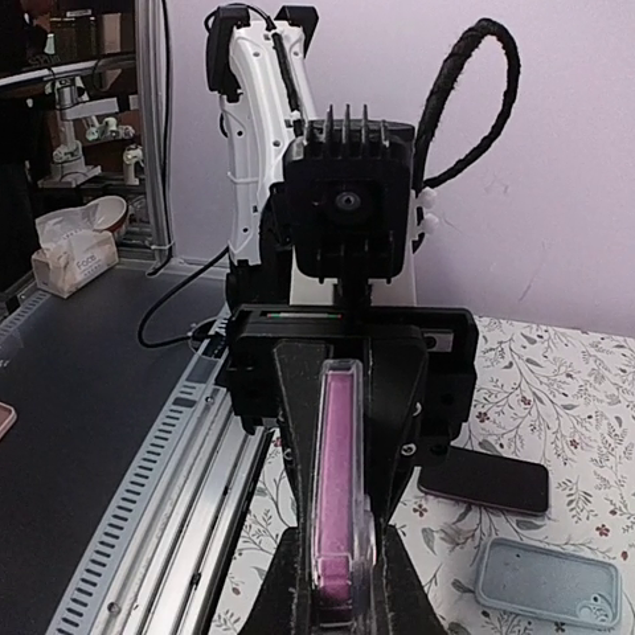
Q1. How far left/right, up/down and in/out from the fingertips is the pale blue-grey case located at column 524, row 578? Report lengths in mm. No need to be exact.
A1. 179 mm to the right; 287 mm down; 147 mm forward.

